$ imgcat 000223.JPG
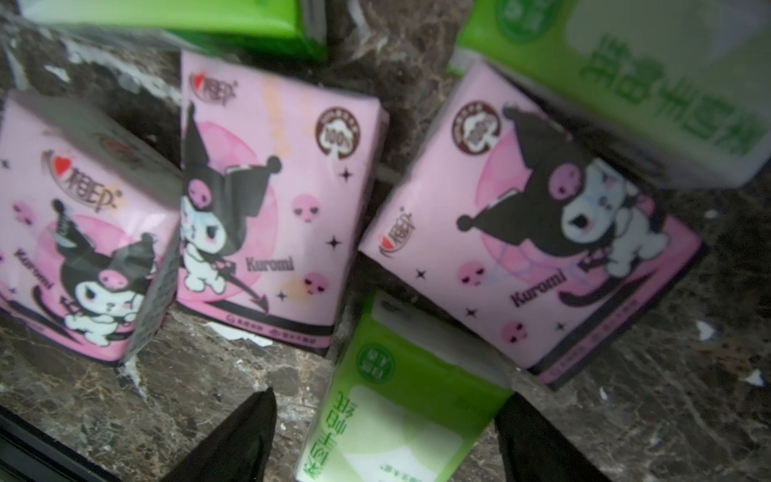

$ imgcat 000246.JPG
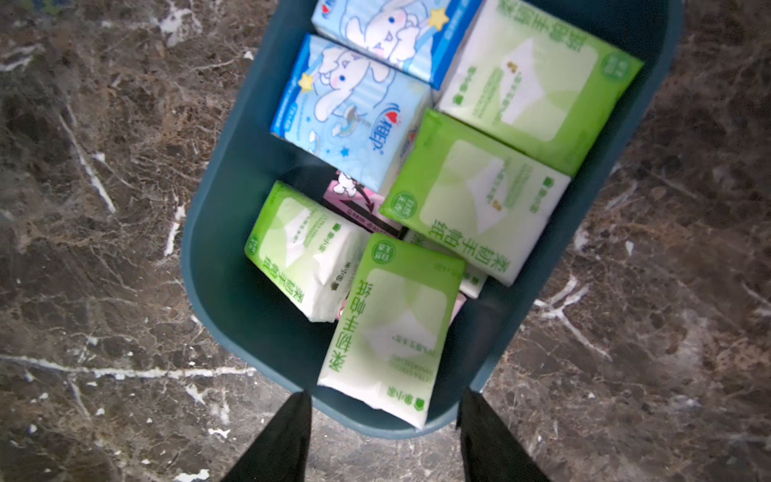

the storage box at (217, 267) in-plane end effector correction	Left: 0.09 metres and up: 0.01 metres
